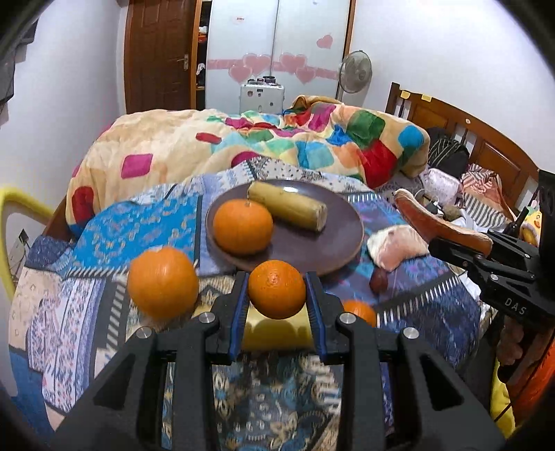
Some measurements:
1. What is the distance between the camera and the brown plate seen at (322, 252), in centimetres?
23.4 cm.
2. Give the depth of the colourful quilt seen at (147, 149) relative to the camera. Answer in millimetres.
493 mm.
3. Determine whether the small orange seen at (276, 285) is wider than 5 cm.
No.
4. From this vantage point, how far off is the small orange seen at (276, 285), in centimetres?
10.1 cm.
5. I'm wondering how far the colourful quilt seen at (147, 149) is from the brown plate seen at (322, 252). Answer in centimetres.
54.8 cm.
